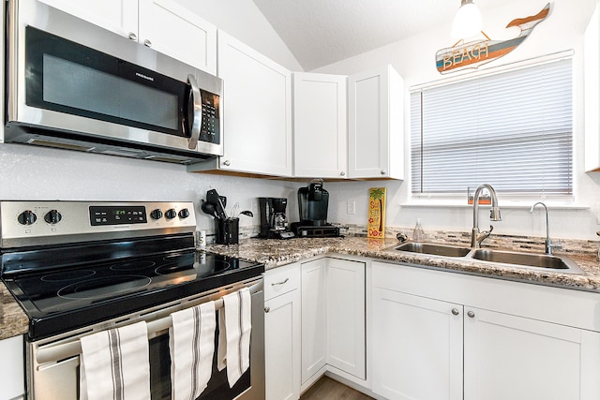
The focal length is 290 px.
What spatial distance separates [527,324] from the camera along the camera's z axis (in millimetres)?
1260

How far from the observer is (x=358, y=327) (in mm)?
1762

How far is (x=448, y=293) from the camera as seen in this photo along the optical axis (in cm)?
145

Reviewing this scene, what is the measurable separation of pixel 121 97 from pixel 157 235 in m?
0.71

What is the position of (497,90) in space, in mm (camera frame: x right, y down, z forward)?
(1354, -752, 1956)

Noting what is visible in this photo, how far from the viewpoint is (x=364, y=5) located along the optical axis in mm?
2068

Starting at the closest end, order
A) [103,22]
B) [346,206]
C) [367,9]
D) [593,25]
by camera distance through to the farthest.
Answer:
[103,22]
[593,25]
[367,9]
[346,206]

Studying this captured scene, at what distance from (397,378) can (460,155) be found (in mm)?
1567

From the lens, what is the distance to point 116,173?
4.98ft

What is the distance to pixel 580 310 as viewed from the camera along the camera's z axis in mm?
1160

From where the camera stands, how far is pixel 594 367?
3.73 ft

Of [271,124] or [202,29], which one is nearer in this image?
[202,29]

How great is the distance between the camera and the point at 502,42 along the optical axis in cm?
190

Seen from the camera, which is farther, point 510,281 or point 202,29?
point 202,29

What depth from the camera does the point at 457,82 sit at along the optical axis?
82.4 inches

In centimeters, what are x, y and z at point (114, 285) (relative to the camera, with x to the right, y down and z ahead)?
(-65, 30, 100)

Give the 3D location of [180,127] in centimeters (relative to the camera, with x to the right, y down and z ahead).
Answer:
(-59, -36, 141)

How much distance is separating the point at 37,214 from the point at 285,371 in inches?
54.7

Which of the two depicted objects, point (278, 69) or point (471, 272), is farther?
point (278, 69)

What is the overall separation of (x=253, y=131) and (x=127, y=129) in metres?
0.79

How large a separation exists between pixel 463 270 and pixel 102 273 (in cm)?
164

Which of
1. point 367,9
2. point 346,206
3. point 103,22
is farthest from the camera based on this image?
point 346,206

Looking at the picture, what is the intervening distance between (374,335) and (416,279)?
0.45 meters
